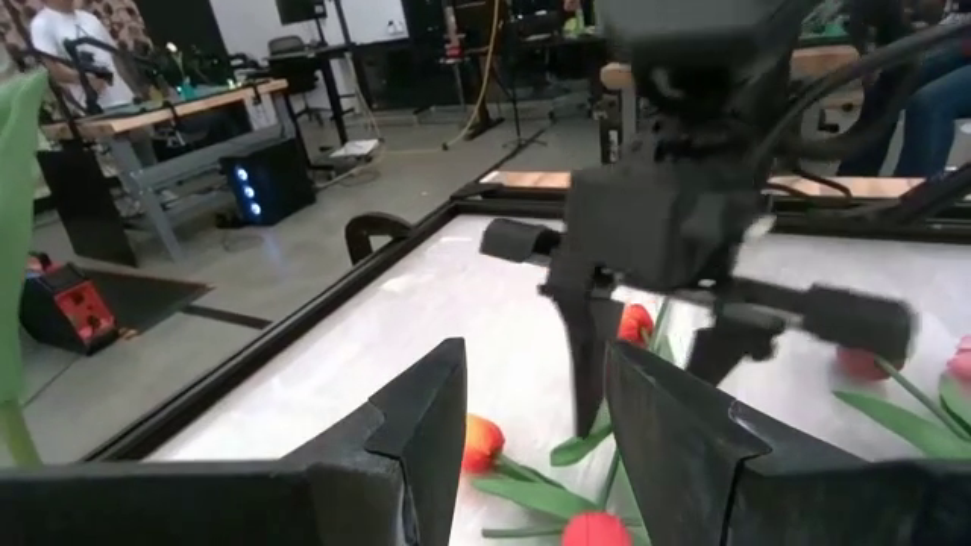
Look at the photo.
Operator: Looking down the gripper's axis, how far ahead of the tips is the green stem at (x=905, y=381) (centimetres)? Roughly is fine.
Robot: Approximately 16 cm.
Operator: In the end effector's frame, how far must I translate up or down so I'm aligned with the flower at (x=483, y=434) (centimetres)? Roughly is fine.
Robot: 13 cm down.
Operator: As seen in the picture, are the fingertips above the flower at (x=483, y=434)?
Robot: Yes.
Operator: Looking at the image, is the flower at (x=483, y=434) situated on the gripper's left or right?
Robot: Left.
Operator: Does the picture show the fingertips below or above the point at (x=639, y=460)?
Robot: Above.
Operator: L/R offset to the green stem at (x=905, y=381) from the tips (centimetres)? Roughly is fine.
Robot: 24 cm to the right.
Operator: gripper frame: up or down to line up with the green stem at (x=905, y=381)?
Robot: Down.
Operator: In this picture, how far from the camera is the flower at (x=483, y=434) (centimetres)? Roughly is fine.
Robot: Approximately 30 cm.
